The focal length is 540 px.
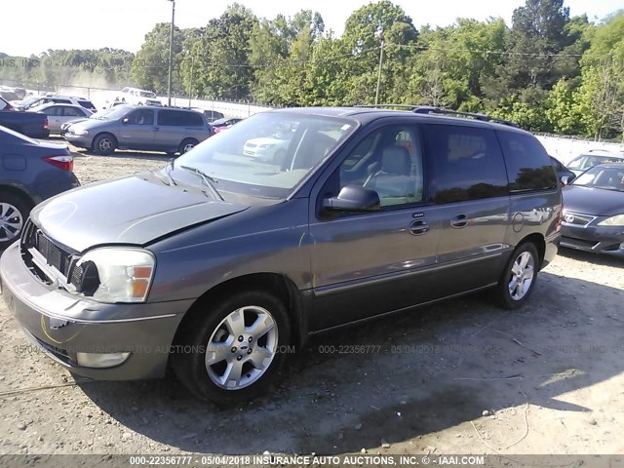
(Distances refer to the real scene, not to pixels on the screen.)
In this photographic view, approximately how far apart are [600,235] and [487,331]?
12.5 ft

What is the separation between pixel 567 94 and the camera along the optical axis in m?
57.7

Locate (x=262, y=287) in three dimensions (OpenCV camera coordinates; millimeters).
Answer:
(-297, 321, 3252)

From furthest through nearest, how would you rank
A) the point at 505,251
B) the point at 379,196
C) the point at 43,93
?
the point at 43,93 → the point at 505,251 → the point at 379,196

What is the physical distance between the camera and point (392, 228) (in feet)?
12.5

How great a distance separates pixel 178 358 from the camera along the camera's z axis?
2.99 metres

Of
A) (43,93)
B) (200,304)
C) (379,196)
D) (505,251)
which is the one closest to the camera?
(200,304)

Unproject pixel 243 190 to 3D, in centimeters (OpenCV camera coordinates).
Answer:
(-45, -28, 351)

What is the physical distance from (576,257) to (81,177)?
9.41 metres

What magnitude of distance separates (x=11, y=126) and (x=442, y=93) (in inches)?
2121

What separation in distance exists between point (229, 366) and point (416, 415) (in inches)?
47.8

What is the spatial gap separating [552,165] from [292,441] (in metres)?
4.24

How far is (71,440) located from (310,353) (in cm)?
175

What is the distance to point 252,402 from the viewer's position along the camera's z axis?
3.31m

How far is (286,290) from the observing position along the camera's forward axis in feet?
11.0

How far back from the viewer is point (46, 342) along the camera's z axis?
293 centimetres

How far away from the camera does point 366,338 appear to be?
4.38 metres

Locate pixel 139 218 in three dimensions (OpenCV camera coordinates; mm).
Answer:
(-988, -87, 3092)

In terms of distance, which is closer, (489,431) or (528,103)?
(489,431)

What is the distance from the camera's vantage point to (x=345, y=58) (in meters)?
72.3

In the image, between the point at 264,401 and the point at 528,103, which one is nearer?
the point at 264,401

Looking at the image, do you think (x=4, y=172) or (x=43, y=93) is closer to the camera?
(x=4, y=172)

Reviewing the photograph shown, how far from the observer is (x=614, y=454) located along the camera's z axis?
3189 mm
